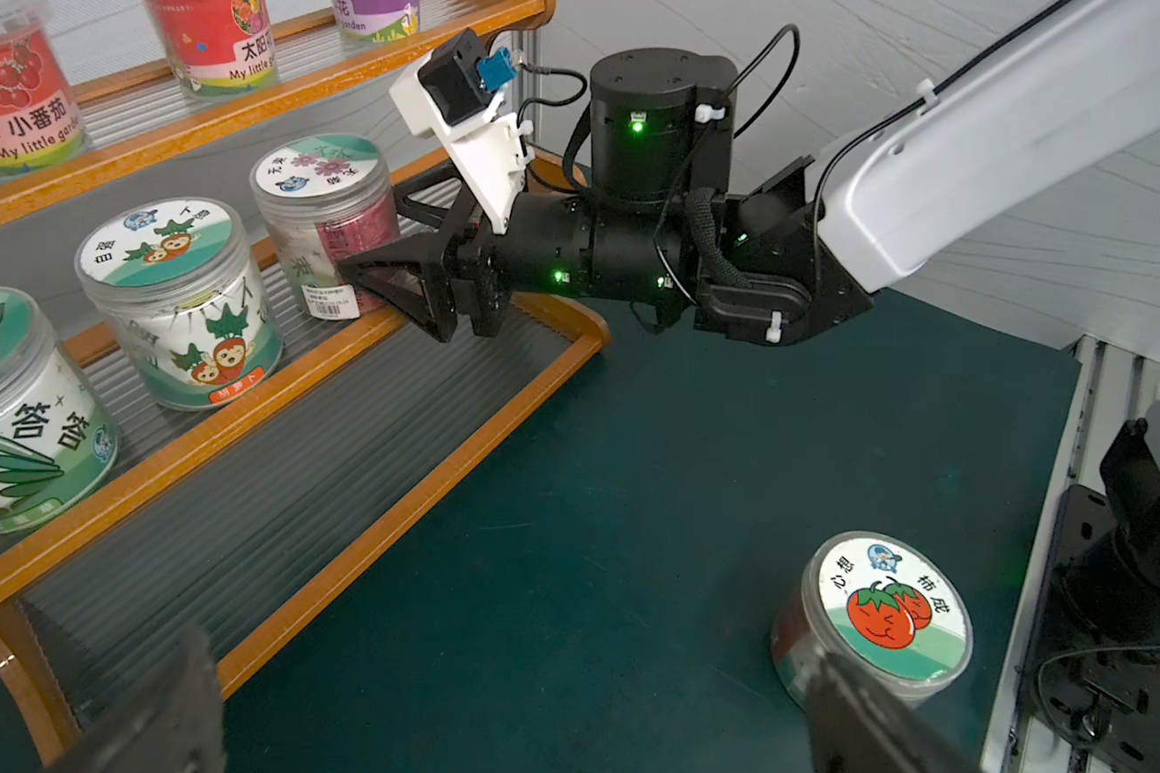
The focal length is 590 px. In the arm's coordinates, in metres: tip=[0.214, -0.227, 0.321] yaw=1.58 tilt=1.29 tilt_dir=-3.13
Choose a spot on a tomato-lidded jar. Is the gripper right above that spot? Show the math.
Tomato-lidded jar: pixel (887, 616)
Going straight down, the gripper lands: below the image
Error right in the image ≈ 0.204 m
Error up in the image ≈ 0.110 m
Image right, in the arm's axes = (cos(yaw), sin(yaw)) = (cos(1.58), sin(1.58)) = (-0.009, 1.000)
Image up, in the arm's axes = (-sin(yaw), cos(yaw)) = (-1.000, -0.009)
Move = error right × image right + error up × image up = 0.204 × (-0.009, 1.000) + 0.110 × (-1.000, -0.009) = (-0.112, 0.203) m
New position = tip + move = (0.214, -0.227) + (-0.112, 0.203) = (0.102, -0.024) m
Length of the move = √((-0.112)² + 0.203²) = 0.232 m
Lined up (within 0.02 m)? 0.232 ≥ 0.02, so no
